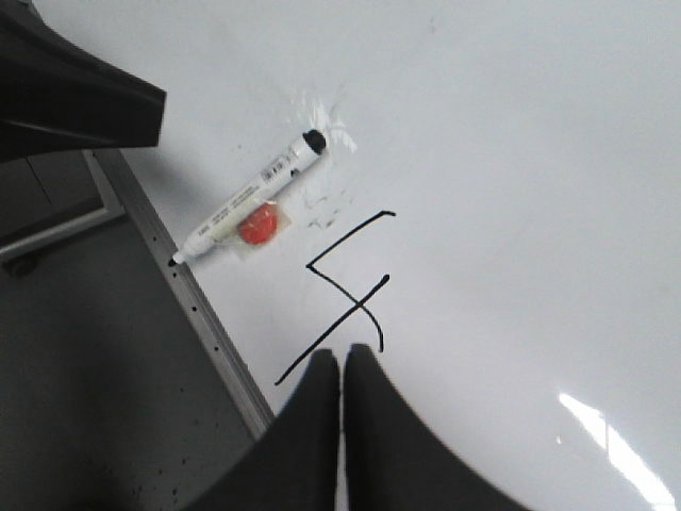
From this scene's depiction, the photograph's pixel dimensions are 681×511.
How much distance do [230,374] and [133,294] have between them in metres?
1.063

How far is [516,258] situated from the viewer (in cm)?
26.0

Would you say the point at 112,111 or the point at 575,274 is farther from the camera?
the point at 575,274

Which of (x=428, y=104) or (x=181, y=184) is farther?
(x=181, y=184)

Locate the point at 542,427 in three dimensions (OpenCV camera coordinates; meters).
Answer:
(0.093, 0.086, 0.246)

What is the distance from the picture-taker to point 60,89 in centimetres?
20.7

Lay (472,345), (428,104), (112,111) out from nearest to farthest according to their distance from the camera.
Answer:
(112,111) < (472,345) < (428,104)

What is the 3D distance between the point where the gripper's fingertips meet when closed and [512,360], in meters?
0.162

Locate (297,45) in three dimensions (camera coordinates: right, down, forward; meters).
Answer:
(-0.030, -0.128, 0.337)

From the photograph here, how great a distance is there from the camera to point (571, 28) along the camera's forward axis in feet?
0.859

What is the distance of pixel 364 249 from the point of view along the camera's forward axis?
0.979 feet

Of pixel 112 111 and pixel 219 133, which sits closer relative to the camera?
pixel 112 111

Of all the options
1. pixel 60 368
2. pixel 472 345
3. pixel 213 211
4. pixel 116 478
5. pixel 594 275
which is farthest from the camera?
pixel 60 368

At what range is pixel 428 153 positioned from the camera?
28.7cm

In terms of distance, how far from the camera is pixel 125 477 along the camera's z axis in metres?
1.098

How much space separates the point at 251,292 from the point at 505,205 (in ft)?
0.540

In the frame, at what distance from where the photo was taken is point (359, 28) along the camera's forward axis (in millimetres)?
318

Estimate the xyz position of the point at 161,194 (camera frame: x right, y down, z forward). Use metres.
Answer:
(-0.134, -0.037, 0.382)

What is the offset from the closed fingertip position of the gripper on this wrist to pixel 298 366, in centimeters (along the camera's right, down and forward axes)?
(-2.8, 4.1, 19.4)

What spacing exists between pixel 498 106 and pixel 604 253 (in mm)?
91

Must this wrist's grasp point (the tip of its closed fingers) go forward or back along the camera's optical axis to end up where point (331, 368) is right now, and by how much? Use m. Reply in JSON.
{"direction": "back", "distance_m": 0.017}

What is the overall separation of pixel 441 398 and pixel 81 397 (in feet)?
3.734

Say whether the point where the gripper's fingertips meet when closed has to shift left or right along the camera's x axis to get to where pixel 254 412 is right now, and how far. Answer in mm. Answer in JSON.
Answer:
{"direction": "left", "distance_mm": 55}

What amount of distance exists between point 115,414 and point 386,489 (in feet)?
4.113

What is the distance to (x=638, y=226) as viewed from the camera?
238mm

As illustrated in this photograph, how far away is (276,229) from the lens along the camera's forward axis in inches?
12.95

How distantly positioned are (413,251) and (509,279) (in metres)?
0.052
